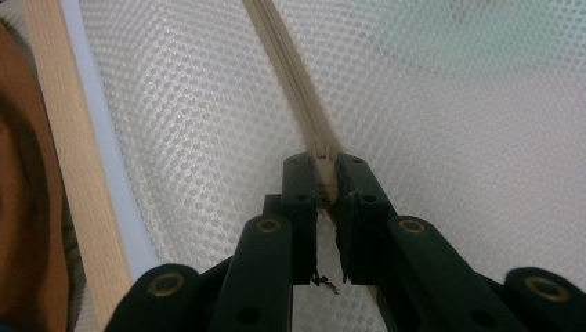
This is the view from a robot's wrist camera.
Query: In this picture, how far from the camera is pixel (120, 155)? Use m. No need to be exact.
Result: About 0.14 m.
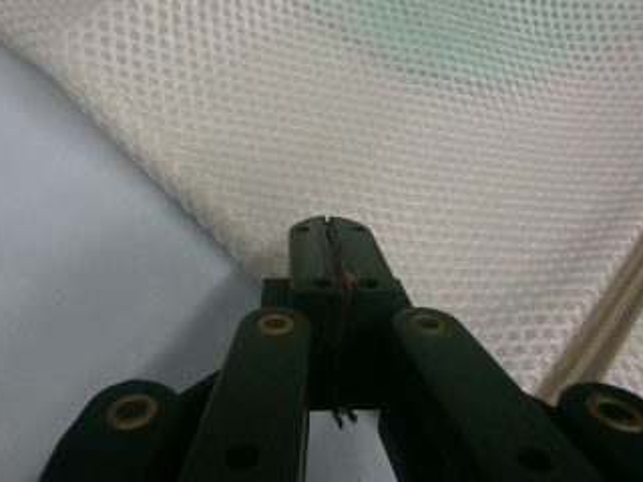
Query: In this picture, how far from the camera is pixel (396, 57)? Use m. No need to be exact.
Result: About 0.16 m.
